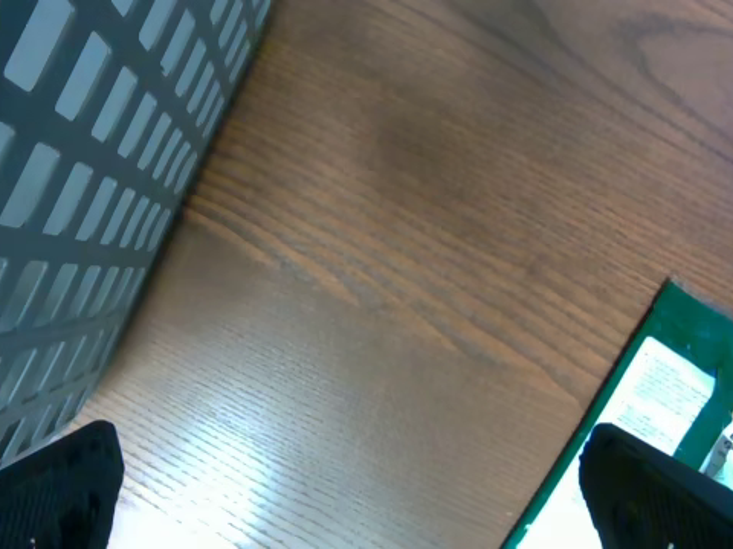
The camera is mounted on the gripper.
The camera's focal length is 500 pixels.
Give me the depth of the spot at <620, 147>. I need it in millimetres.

348 mm.

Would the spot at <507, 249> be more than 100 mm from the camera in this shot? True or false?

True.

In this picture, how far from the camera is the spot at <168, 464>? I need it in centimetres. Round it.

32 cm.

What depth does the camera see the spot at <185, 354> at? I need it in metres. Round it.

0.33 m.

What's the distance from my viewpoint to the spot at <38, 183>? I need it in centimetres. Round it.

15 cm.

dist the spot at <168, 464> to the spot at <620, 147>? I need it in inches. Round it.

15 in.

